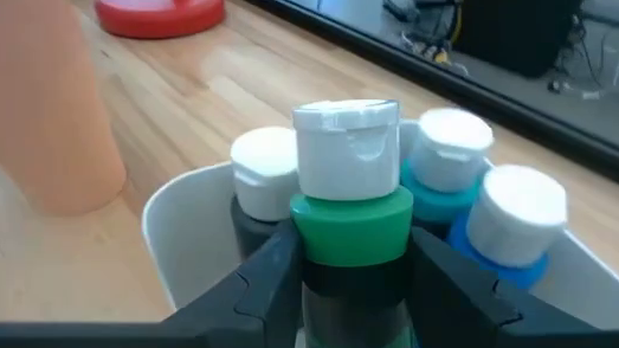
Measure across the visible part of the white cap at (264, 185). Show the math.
Physical size ≈ 3.3 cm
Opposite edges: (262, 128), (266, 220)
Apparent size = √((266 - 262)² + (220 - 128)²) = 92 px
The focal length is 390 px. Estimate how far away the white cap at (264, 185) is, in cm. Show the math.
Distance = focal length · physical size / apparent size = 390 · 3.3 / 92 = 14.0 cm
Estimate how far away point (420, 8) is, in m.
2.59
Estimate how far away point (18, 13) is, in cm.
16.1
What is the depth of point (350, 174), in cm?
9.2
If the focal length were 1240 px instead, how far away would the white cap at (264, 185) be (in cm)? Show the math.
Distance = focal length · physical size / apparent size = 1240 · 3.3 / 92 = 44.5 cm
